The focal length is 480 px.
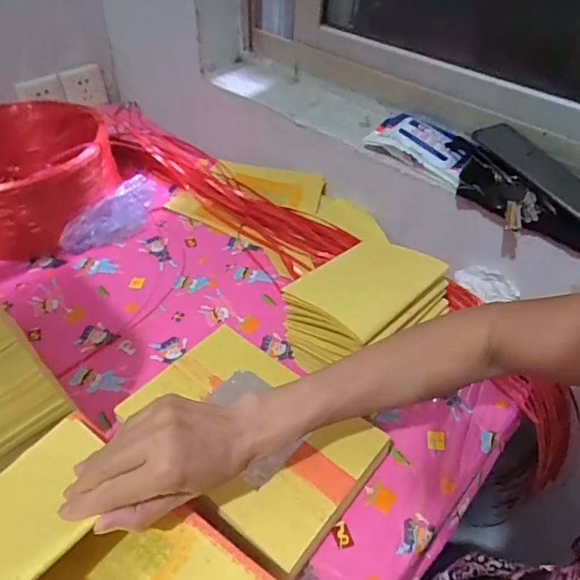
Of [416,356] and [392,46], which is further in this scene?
[392,46]

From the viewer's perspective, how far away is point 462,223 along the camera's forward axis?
2.034 ft

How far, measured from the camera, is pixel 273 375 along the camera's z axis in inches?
20.49

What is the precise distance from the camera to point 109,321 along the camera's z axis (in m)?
0.61

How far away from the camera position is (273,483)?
1.400 feet

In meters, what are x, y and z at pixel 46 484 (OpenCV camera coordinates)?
(-0.197, 0.157, 0.385)

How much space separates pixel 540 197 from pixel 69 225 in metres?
0.60

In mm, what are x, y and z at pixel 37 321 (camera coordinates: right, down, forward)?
(-325, 41, 615)

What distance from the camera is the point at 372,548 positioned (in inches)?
16.91

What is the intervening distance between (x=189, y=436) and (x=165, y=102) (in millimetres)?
1045

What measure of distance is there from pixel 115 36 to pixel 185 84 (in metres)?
0.18

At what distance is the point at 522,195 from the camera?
0.54m

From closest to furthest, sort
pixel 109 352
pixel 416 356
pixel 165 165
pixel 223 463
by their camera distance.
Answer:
1. pixel 223 463
2. pixel 416 356
3. pixel 109 352
4. pixel 165 165

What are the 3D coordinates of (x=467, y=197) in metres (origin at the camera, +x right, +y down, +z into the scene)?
(0.217, -0.113, 0.581)

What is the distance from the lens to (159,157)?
0.83 meters

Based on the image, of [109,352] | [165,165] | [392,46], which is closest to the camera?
[109,352]

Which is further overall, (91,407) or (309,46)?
(309,46)

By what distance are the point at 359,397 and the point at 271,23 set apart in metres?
1.07

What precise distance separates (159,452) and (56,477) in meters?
0.13

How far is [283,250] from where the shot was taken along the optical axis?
71.2cm

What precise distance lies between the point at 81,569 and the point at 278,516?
0.15m

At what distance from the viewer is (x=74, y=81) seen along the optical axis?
1048 millimetres

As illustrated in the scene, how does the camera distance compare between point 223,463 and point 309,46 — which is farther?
point 309,46
